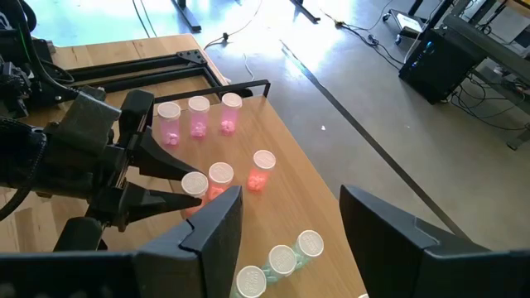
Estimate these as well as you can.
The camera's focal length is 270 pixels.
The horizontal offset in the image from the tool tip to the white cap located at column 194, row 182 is 0.09 m to the left.
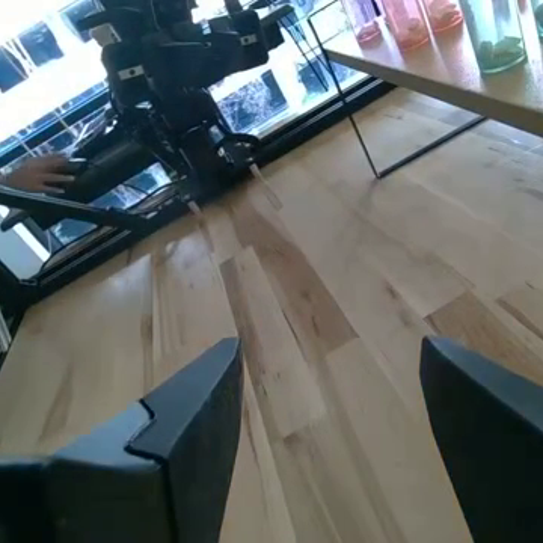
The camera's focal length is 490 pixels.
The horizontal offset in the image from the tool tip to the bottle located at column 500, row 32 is 0.09 m to the right.
